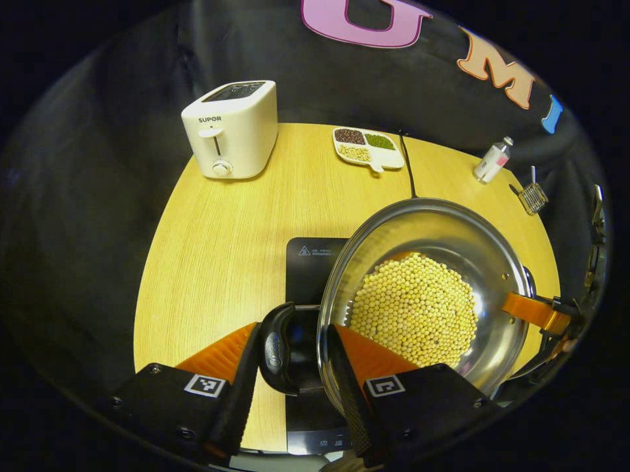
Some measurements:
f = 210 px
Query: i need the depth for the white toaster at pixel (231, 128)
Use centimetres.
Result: 23.0 centimetres
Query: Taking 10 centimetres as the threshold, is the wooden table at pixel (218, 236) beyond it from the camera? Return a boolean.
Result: true
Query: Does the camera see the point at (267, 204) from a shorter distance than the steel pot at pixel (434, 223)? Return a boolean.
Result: false
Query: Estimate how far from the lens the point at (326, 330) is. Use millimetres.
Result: 128 millimetres
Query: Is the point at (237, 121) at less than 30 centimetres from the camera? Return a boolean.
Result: true
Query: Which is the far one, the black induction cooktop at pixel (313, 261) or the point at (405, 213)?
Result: the black induction cooktop at pixel (313, 261)
